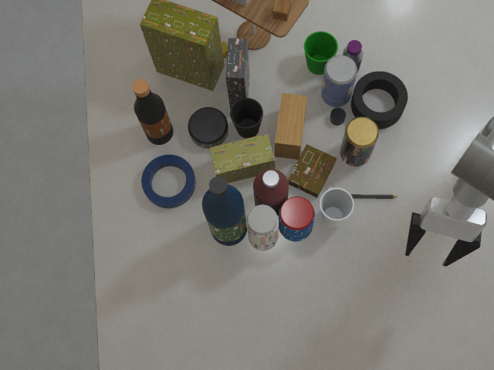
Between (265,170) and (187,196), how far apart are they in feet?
0.625

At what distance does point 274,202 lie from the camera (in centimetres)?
133.5

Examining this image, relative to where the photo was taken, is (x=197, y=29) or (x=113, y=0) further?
(x=113, y=0)

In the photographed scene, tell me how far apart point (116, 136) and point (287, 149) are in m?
0.378

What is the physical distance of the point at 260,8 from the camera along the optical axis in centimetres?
139.6

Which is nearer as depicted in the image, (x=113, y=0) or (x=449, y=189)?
(x=449, y=189)

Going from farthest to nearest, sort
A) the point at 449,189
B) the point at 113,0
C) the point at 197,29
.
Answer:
the point at 113,0 → the point at 449,189 → the point at 197,29

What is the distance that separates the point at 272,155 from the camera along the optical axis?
4.615ft

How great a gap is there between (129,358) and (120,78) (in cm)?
61.2

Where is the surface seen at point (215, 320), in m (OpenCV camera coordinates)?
(-0.062, 0.270, 1.386)

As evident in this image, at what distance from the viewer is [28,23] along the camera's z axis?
8.483ft

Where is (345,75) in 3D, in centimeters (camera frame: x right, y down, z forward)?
(19.8, -22.0, 140.1)

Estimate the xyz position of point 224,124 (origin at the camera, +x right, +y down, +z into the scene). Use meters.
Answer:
(-0.048, -0.128, 1.473)

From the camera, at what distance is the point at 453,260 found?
122.0cm

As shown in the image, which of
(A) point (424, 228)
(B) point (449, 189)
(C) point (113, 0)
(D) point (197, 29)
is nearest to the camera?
(A) point (424, 228)

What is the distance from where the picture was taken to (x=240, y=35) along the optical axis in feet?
5.133

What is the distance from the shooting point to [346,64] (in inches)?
55.45

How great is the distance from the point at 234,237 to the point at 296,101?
12.15 inches

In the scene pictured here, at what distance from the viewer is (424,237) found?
1421mm

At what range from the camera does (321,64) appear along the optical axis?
4.825ft

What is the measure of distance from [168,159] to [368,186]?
42.4cm

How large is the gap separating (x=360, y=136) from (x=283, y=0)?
30.8 cm
